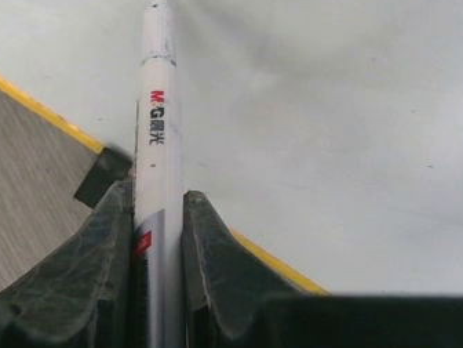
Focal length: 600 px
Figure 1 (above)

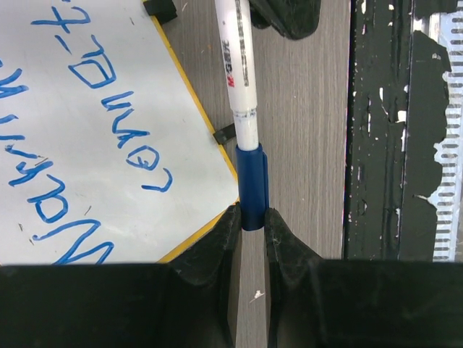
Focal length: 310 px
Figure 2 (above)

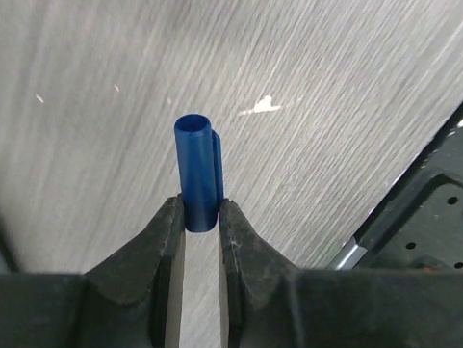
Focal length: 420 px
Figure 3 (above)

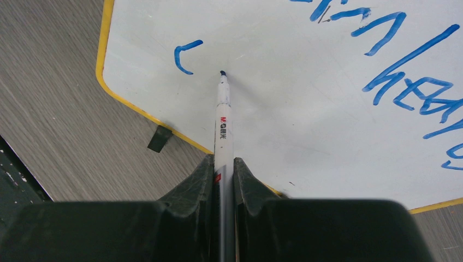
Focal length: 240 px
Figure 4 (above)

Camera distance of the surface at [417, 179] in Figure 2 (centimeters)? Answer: 33.7 centimeters.
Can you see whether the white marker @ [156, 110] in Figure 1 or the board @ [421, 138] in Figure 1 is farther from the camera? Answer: The board.
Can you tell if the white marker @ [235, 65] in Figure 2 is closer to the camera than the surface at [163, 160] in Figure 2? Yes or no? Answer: Yes.
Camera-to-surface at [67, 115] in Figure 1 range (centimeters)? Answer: 23.6 centimeters.
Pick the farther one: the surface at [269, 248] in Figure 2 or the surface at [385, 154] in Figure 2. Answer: The surface at [385, 154] in Figure 2.
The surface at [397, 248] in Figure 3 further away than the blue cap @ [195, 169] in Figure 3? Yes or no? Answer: Yes.
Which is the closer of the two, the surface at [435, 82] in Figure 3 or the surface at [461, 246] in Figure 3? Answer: The surface at [435, 82] in Figure 3.
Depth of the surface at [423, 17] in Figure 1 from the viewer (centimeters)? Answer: 15.9 centimeters.
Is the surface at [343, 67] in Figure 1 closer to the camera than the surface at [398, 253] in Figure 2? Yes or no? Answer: Yes.
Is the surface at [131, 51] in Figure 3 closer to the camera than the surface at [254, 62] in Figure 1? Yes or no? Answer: No.
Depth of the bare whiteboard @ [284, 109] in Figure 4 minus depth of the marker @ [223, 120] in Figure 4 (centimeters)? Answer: 4.3 centimeters.
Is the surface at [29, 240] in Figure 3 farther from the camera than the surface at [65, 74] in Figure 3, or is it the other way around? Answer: The surface at [29, 240] in Figure 3.
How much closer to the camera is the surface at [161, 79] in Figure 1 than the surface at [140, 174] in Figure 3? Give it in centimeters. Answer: 12.3 centimeters.
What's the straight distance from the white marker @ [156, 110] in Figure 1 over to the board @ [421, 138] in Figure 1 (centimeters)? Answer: 9.4 centimeters.
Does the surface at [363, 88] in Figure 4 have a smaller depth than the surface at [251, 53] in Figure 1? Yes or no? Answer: Yes.
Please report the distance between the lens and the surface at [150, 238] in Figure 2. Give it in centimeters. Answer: 25.9 centimeters.
